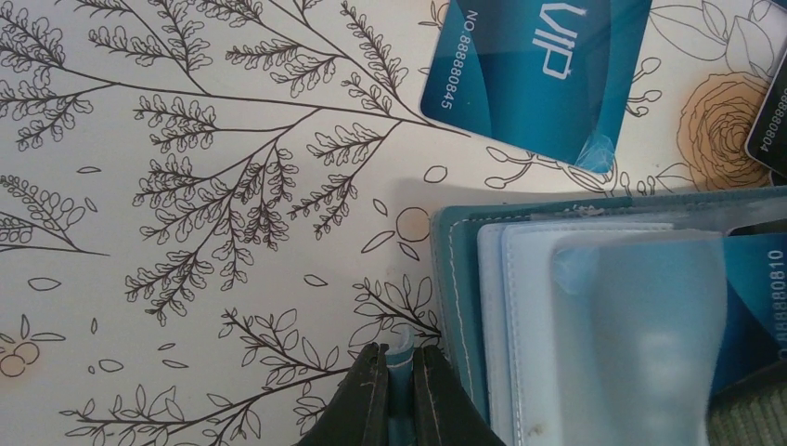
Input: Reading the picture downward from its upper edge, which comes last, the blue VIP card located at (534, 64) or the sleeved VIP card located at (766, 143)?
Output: the sleeved VIP card
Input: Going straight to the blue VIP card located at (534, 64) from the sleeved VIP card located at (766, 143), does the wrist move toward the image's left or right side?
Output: left
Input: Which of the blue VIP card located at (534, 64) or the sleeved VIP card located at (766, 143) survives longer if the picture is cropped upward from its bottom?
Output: the blue VIP card
